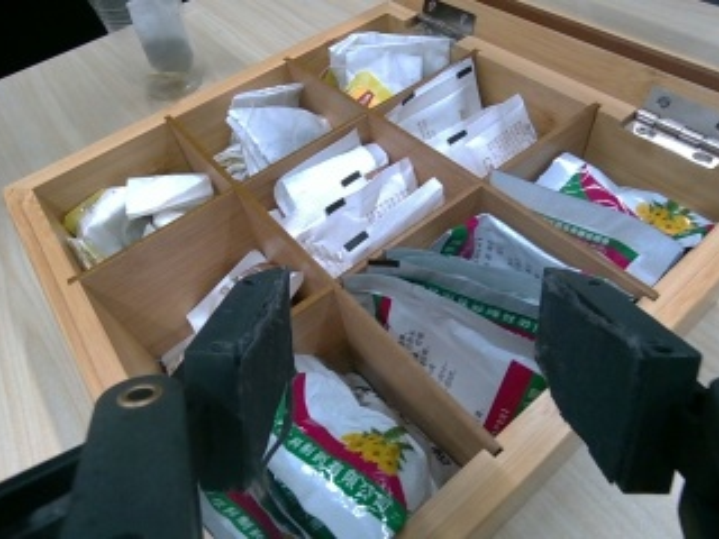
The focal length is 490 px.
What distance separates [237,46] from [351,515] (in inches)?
16.63

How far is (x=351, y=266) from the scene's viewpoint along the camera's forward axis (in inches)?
6.53

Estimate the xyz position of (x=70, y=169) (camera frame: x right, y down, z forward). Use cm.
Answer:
(-13.1, -4.5, 22.4)

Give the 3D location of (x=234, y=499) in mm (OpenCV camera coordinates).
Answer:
(-33, 61, 130)

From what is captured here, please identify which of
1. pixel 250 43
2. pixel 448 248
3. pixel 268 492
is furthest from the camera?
pixel 250 43

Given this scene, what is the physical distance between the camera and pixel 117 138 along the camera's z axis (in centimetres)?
23.4

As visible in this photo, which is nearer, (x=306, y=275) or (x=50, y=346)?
(x=306, y=275)

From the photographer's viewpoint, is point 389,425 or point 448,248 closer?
point 389,425

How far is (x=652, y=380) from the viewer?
0.064 m

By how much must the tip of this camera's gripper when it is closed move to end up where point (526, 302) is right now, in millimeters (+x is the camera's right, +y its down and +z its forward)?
(38, 3, 33)

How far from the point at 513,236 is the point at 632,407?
0.104 meters

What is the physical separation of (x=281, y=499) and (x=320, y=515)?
0.011 metres

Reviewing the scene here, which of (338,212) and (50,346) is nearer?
(338,212)

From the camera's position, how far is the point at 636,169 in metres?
0.201

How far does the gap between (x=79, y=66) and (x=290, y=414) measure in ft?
1.454

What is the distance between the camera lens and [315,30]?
0.434 metres

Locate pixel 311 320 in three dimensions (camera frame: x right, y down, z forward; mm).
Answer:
(-16, 17, 162)

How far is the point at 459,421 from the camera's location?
133mm

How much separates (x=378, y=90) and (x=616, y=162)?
11.8cm

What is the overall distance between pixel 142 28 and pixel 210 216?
0.774ft

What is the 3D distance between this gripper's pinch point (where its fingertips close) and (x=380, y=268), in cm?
4.4

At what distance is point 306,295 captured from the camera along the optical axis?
181 millimetres

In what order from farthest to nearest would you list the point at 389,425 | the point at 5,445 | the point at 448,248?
1. the point at 5,445
2. the point at 448,248
3. the point at 389,425

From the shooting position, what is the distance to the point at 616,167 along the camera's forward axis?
0.683 ft

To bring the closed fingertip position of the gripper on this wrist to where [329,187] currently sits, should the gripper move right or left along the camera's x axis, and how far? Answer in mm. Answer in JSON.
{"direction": "left", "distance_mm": 25}

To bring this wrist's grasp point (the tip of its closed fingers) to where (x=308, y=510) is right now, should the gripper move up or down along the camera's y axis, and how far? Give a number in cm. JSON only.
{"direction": "down", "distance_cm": 5.1}

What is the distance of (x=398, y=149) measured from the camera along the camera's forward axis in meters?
0.214
